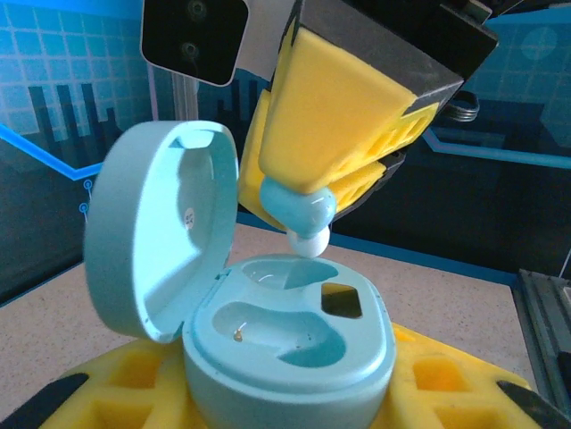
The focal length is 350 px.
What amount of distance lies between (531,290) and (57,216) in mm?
807

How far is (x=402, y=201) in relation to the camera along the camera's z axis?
0.679 m

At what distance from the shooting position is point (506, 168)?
1.923 feet

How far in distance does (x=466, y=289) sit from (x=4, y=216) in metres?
0.734

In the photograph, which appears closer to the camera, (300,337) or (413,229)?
(300,337)

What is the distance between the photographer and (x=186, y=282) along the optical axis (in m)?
0.085

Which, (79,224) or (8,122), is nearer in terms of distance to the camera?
(8,122)

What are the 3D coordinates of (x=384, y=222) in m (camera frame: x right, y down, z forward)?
(0.203, 0.017, 0.710)

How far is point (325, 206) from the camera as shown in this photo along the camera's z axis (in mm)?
86

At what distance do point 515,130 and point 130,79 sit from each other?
0.695 meters

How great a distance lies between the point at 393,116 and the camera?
0.083 m

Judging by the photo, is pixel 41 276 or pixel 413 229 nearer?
pixel 41 276

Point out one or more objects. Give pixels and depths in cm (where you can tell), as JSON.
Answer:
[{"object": "lid", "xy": [152, 231]}, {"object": "open pale blue charging case", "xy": [293, 368], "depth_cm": 5.2}, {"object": "pale blue earbud", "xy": [303, 213], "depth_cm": 8.5}]

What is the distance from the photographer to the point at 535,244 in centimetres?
60.6

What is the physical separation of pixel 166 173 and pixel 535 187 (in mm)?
678

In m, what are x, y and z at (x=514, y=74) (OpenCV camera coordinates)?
(0.359, -0.218, 0.539)

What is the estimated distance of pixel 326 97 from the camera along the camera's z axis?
3.28 inches

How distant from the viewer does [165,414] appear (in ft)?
0.175
